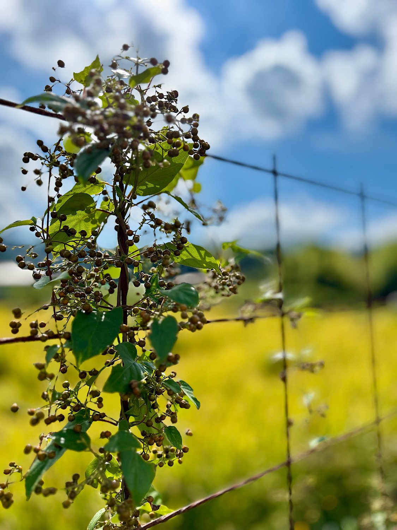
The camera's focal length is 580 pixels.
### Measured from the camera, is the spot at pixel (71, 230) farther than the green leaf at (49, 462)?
yes

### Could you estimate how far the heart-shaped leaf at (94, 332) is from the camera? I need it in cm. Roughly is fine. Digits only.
42

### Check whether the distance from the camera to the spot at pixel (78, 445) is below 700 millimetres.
yes

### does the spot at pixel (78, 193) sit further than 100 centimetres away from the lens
no

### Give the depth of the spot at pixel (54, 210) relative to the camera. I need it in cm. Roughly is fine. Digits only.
47

